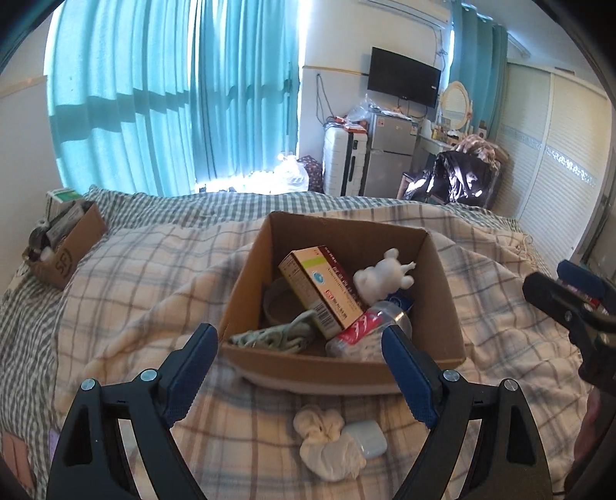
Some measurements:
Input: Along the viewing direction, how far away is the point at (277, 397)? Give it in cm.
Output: 23.2
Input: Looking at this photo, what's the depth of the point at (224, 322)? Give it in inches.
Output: 7.2
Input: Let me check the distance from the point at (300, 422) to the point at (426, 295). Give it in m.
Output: 0.209
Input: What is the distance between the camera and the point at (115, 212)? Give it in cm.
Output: 47.2
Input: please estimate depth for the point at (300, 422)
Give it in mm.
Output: 203
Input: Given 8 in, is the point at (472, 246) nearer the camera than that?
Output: Nope
